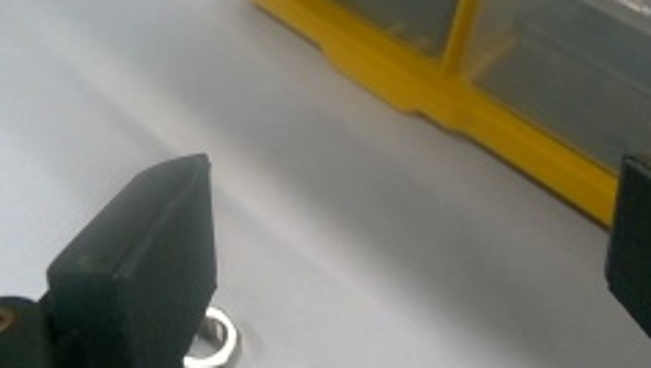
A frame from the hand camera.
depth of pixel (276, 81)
I'd say 297 millimetres.
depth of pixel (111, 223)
I'd say 78 millimetres.
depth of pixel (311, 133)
I'd say 276 millimetres.
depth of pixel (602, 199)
I'd say 234 millimetres.
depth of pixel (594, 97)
I'd say 226 millimetres.
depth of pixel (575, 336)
I'd say 216 millimetres.
